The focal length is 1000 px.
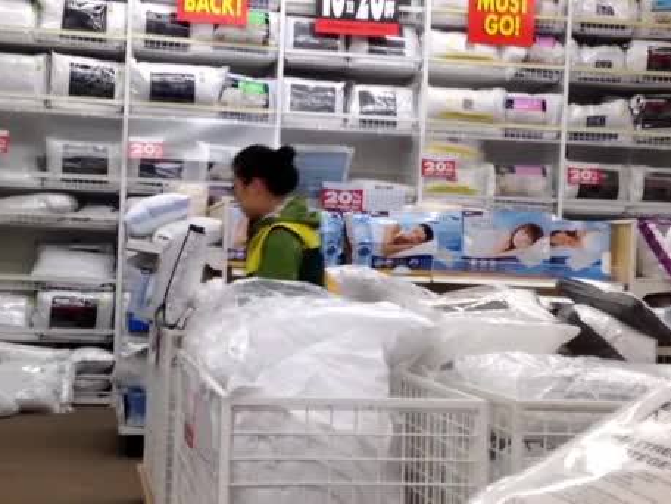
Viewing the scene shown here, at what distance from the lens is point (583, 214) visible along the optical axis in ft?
19.2

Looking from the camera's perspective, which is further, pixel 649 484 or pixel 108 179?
pixel 108 179

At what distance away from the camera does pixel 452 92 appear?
5.52m

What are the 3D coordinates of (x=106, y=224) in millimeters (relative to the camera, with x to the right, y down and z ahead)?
(-1247, -148, 5417)

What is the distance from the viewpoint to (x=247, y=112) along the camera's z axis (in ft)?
17.6

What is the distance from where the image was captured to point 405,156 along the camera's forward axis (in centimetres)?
582

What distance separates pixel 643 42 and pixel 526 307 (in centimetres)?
452

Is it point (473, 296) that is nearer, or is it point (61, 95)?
point (473, 296)

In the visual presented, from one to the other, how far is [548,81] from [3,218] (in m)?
3.13

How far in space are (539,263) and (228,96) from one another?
234 cm

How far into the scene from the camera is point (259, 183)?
2.75 metres

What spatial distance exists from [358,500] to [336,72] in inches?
190

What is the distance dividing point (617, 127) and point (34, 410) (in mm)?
3492

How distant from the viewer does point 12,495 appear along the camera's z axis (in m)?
3.31

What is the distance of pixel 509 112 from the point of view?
5550mm

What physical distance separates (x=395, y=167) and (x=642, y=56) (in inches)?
60.6

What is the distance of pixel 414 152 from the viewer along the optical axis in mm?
5585

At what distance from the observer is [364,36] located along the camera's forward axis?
5.43 metres

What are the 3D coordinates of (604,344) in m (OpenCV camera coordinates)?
(0.43, 0.15, 1.60)

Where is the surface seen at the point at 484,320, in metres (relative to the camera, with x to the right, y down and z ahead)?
(0.23, 0.10, 1.52)

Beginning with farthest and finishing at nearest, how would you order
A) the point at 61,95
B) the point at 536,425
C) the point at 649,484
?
the point at 61,95 > the point at 536,425 > the point at 649,484

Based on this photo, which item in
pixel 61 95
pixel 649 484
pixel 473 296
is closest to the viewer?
pixel 649 484
